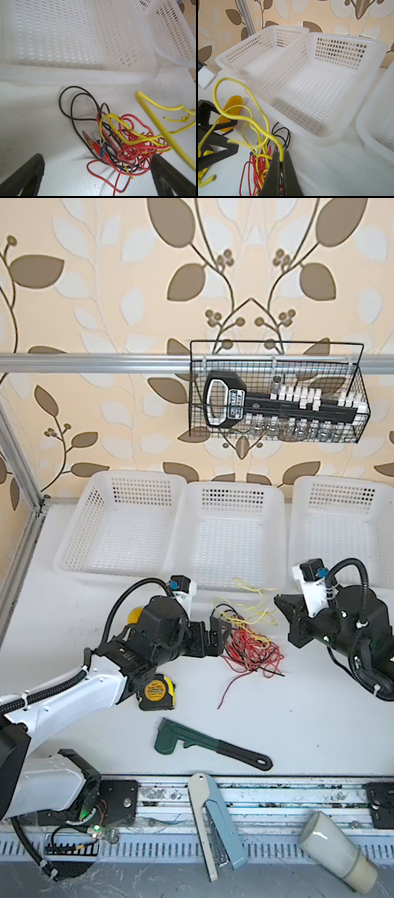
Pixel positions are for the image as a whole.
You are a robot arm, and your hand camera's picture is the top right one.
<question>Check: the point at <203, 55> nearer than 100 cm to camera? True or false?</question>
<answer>true</answer>
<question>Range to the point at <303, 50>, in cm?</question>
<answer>From the viewpoint of this photo, the point at <303, 50> is 43.9 cm away.</answer>
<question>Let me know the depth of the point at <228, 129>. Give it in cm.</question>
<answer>The point at <228, 129> is at a depth of 31.0 cm.</answer>
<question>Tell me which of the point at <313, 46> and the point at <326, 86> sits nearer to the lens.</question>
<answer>Of the two, the point at <313, 46> and the point at <326, 86>, the one nearest the camera is the point at <326, 86>.</answer>
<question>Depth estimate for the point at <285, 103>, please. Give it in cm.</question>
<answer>The camera sees the point at <285, 103> at a depth of 36.5 cm.</answer>
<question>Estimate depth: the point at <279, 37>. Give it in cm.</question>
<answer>Seen from the camera, the point at <279, 37> lies at a depth of 56.4 cm.</answer>
